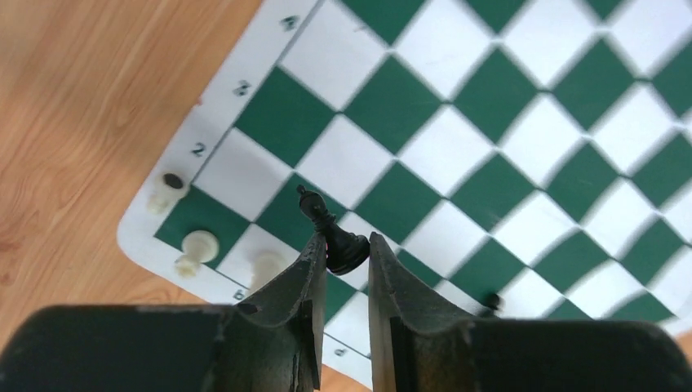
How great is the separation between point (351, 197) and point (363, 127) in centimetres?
3.7

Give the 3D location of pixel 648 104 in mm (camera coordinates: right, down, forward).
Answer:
(156, -50, 184)

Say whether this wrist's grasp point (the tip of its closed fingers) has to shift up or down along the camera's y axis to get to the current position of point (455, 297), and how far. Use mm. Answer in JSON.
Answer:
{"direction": "down", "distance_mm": 43}

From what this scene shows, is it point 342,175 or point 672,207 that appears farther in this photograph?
point 672,207

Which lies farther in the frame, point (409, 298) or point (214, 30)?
point (214, 30)

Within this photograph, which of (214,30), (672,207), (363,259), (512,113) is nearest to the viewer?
(363,259)

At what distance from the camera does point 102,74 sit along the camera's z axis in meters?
0.158

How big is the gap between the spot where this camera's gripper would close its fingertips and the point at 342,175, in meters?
0.046

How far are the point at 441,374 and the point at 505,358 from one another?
1.1 cm

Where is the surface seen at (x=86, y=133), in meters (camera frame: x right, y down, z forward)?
(-0.127, -0.031, 0.167)

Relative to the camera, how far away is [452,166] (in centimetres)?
18.7

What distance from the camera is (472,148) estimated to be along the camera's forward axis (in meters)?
0.184

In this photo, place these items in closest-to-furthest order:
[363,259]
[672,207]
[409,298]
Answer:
1. [409,298]
2. [363,259]
3. [672,207]

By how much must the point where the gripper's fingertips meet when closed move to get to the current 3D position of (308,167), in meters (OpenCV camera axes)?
(-0.021, -0.034, 0.031)

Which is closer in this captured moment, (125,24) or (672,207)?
(125,24)

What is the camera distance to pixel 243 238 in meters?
0.192

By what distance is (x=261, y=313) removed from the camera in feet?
0.231

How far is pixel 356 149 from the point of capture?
0.590 ft

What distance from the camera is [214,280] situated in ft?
0.654

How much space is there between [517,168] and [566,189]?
0.034 meters

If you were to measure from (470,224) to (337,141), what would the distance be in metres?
0.089

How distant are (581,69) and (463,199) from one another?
0.086 meters

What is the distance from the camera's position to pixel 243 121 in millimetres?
170

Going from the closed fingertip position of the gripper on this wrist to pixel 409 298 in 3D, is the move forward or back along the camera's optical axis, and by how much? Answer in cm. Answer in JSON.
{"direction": "back", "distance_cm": 6.7}

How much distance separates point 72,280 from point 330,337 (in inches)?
5.90

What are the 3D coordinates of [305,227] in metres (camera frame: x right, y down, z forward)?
(-0.025, 0.015, 0.192)

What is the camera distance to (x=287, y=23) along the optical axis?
0.513 ft
